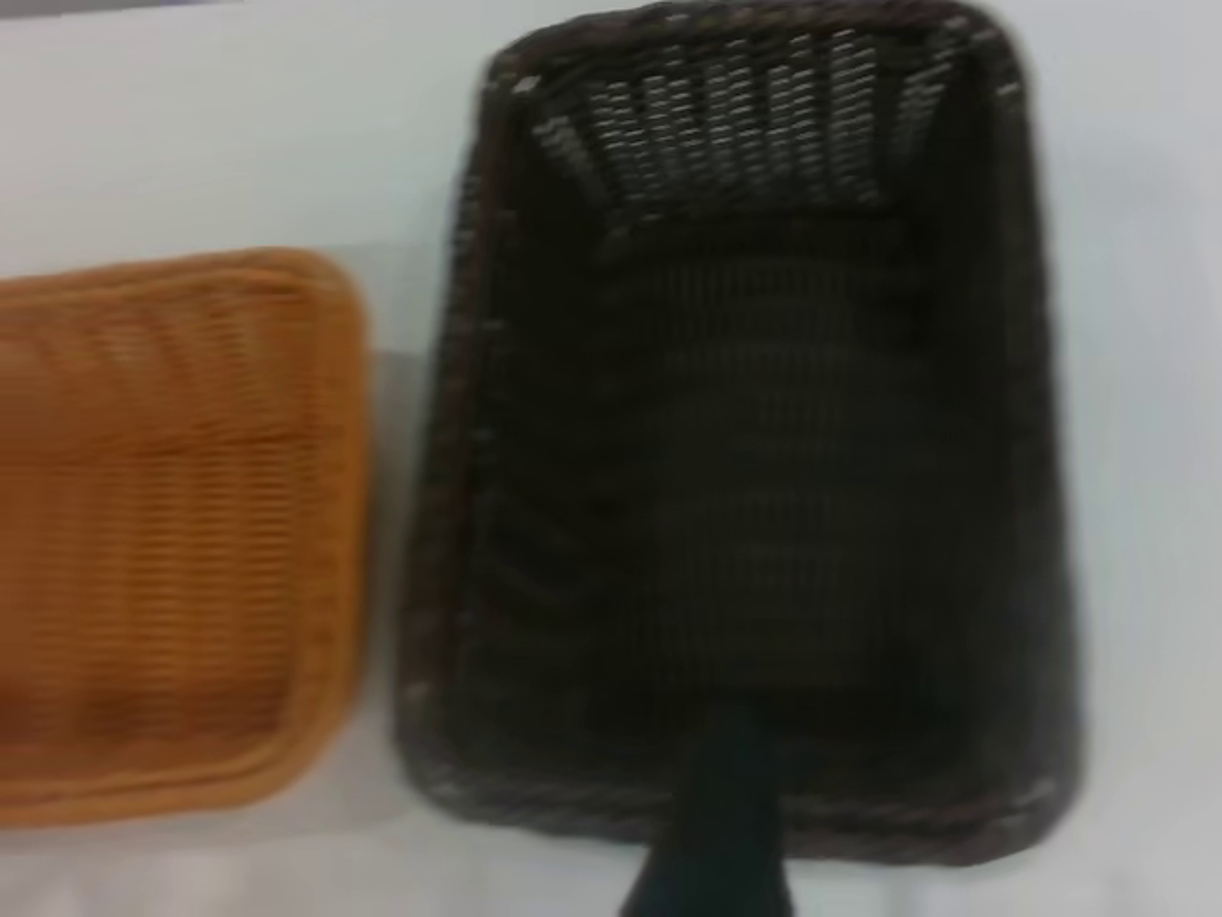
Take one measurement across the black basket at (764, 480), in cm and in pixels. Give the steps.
Physical span ≈ 19.6 cm
Edges: (424, 458), (1060, 458)
Span in the image = 1060 − 424 = 636 px
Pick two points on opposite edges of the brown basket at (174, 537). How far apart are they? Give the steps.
Physical span ≈ 20.1 cm
Edges: (186, 258), (186, 810)
Span in the image = 810 − 258 = 552 px
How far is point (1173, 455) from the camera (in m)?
0.440
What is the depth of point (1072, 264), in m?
0.481
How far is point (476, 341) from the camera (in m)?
0.401
